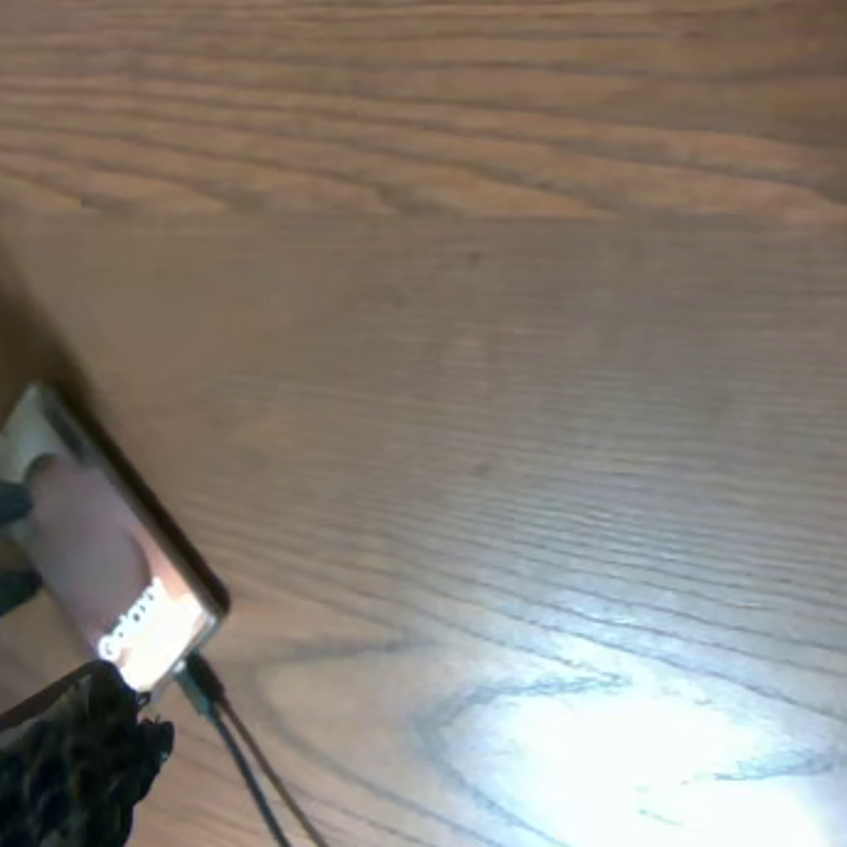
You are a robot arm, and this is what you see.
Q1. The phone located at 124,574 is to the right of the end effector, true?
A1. No.

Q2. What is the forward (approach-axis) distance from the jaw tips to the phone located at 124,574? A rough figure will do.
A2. Estimated 0.25m.

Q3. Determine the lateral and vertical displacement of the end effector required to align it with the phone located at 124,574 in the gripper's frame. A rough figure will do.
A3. It's 0.19m to the left and 0.16m down in the gripper's frame.

